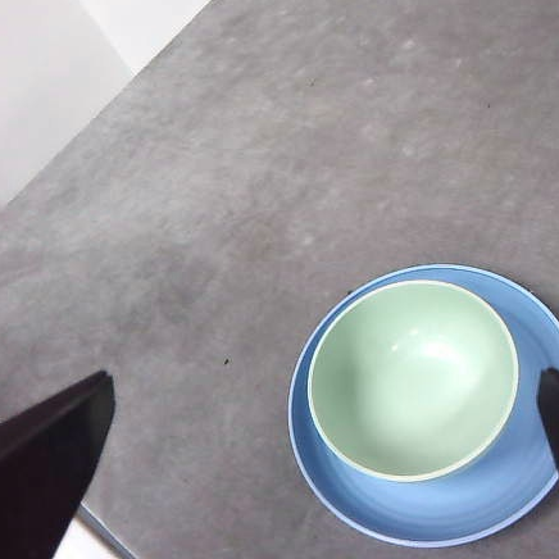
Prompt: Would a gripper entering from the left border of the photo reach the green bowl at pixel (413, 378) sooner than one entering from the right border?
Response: no

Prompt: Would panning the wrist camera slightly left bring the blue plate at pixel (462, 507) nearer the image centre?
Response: no

